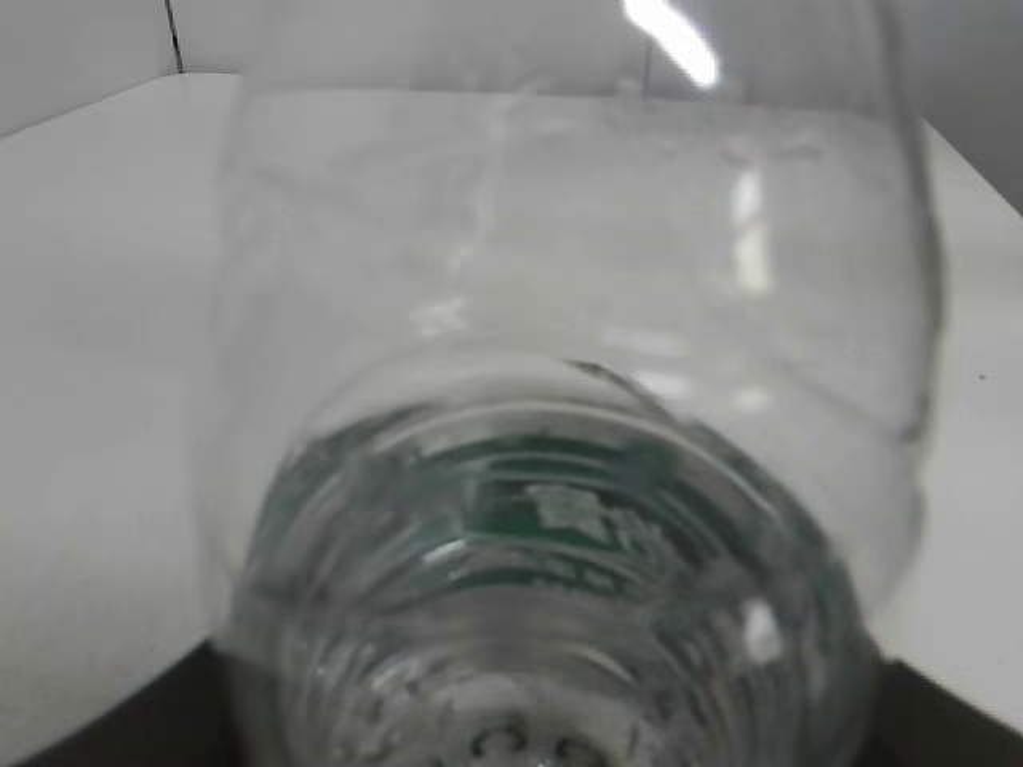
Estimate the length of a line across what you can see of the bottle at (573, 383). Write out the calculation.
Real span ≈ 25.2 cm
Opposite edges: (202, 383), (929, 383)
Span in pixels = 929 - 202 = 727 px
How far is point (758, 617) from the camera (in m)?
0.09
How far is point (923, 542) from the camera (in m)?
0.20
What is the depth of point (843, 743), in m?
0.07
